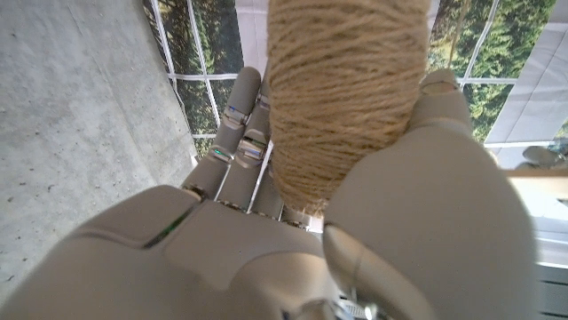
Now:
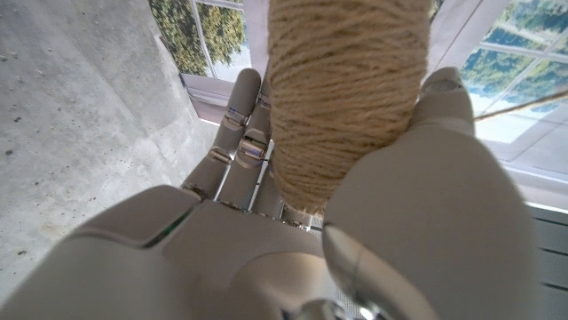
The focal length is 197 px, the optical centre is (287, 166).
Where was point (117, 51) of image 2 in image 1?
[169, 169]
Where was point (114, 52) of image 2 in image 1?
[167, 170]
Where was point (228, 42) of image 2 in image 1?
hidden
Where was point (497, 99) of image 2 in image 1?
hidden
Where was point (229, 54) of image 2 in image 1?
hidden
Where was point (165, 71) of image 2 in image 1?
hidden
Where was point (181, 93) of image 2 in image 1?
hidden
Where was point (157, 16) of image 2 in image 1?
[197, 147]
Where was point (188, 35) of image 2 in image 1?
hidden
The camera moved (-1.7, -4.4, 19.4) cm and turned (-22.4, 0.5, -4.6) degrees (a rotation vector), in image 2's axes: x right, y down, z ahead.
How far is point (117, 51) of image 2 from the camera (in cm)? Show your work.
Match in image 1: (169, 169)
Lens distortion: small, but non-square pixels can throw off triangulation
Estimated depth ≈ 50.1 cm
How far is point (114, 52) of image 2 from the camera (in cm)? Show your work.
Match in image 1: (167, 170)
Lens distortion: small, but non-square pixels can throw off triangulation
Estimated depth ≈ 49.6 cm
